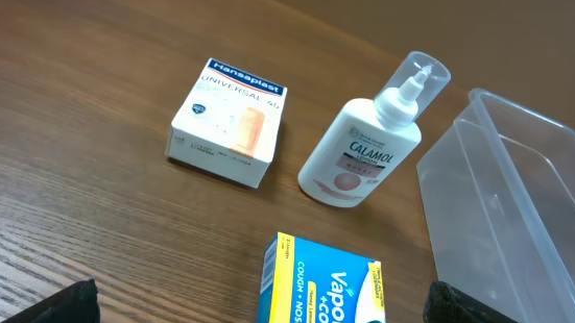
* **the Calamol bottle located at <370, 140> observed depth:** 23.9 cm
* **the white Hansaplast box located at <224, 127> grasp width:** 7.8 cm
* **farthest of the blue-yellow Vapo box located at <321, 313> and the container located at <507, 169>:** the container
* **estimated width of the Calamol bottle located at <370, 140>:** 5.9 cm
